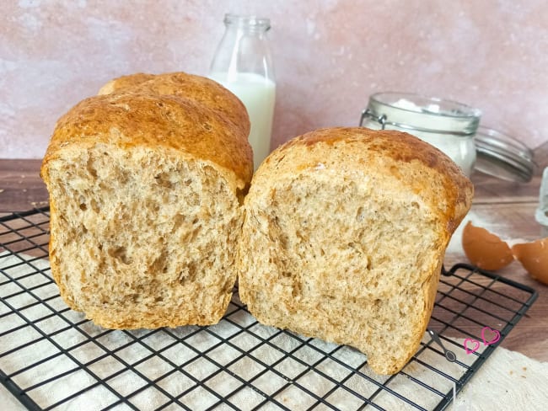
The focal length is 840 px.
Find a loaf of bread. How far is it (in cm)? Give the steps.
Location: (147, 200)
Opposite edges: (130, 326), (170, 73)
Size in pixels = √((170 - 130)² + (326 - 73)²) = 256 px
Actual size ≈ 15.4 cm
Distance = focal length · actual size / size in pixels = 840 · 15.4 / 256 = 50.5 cm
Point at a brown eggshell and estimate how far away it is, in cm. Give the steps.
Location: (485, 248)
Opposite edges: (462, 232), (508, 264)
Size in pixels = √((508 - 462)² + (264 - 232)²) = 56 px
Actual size ≈ 4.2 cm
Distance = focal length · actual size / size in pixels = 840 · 4.2 / 56 = 63.0 cm
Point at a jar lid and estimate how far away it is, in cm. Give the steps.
Location: (503, 156)
Opposite edges: (475, 137), (532, 175)
Size in pixels = √((532 - 475)² + (175 - 137)²) = 69 px
Actual size ≈ 6.5 cm
Distance = focal length · actual size / size in pixels = 840 · 6.5 / 69 = 79.1 cm
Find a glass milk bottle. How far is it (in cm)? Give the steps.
Location: (248, 75)
Opposite edges: (238, 16), (263, 159)
Size in pixels = √((263 - 238)² + (159 - 16)²) = 145 px
Actual size ≈ 12.0 cm
Distance = focal length · actual size / size in pixels = 840 · 12.0 / 145 = 69.5 cm
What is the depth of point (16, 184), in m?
0.698
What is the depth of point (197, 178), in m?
0.495
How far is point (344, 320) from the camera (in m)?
0.517
